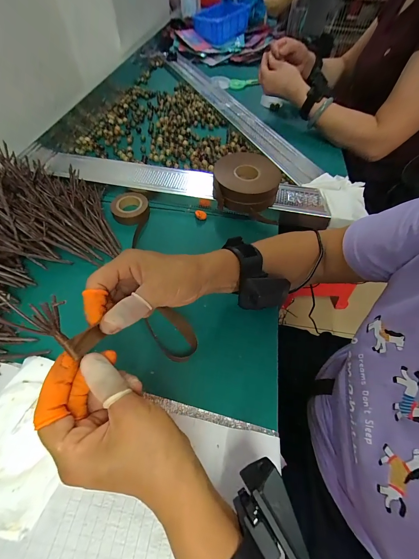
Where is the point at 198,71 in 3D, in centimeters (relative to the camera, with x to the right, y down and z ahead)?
(-3.4, -64.7, 77.5)

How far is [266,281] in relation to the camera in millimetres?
282

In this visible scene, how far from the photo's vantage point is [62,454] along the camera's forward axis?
16.0cm

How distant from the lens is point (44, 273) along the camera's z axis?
0.370m

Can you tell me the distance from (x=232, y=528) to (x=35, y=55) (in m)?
0.877

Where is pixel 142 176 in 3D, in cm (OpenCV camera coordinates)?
(-12.2, -18.9, 45.8)

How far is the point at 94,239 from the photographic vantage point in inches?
15.34

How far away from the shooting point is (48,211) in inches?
14.73

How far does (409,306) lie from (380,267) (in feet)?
0.192

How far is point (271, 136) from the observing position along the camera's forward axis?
0.568 metres

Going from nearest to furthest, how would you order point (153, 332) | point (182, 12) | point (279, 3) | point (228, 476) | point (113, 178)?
point (228, 476) < point (153, 332) < point (113, 178) < point (182, 12) < point (279, 3)

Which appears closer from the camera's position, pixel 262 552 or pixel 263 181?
pixel 262 552

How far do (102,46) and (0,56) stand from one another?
0.332 meters

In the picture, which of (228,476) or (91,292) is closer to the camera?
(91,292)

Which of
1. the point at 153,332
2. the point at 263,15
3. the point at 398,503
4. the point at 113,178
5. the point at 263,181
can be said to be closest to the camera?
the point at 398,503

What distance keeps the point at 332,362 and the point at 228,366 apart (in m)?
0.195

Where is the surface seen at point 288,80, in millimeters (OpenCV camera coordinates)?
(176, -443, 555)

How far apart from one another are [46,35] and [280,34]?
2.800ft

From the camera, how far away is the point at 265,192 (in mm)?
390

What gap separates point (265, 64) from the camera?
56.5 cm

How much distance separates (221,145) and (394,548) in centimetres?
62.7

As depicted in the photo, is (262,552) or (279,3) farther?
(279,3)

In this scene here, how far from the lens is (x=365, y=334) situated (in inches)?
11.16
